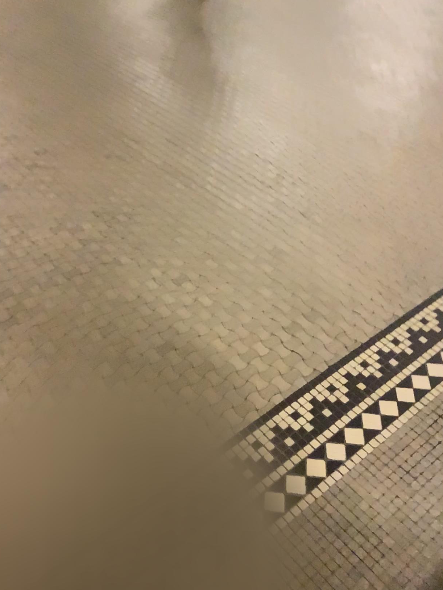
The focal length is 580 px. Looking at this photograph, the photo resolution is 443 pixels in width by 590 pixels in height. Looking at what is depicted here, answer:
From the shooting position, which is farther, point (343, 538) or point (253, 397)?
point (253, 397)

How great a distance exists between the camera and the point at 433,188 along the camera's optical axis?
2.19m

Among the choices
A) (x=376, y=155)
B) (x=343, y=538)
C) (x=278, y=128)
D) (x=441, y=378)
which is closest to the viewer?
(x=343, y=538)

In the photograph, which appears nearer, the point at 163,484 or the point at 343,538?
the point at 343,538

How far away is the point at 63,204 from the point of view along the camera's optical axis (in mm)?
2045

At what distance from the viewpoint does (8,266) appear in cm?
179

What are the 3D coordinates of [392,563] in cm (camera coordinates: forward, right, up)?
(113, 33, -51)

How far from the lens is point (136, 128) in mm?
2521

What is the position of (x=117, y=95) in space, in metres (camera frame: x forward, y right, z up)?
(2.79, -0.51, 0.98)

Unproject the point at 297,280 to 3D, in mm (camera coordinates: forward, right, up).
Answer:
(1743, 227, 44)

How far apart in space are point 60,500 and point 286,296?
82 cm

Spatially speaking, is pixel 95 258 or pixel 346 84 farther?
pixel 346 84

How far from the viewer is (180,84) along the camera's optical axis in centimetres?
291

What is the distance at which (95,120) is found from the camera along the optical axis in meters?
2.58

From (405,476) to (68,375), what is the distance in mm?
827

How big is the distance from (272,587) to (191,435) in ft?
1.19

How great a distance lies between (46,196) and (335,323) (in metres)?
1.15

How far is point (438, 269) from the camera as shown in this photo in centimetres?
180

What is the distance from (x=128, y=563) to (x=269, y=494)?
0.31 meters

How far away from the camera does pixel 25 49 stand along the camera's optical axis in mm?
3257

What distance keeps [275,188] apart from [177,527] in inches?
52.5

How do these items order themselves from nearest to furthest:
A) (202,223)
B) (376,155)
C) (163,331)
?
(163,331), (202,223), (376,155)

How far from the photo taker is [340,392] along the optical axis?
143 cm
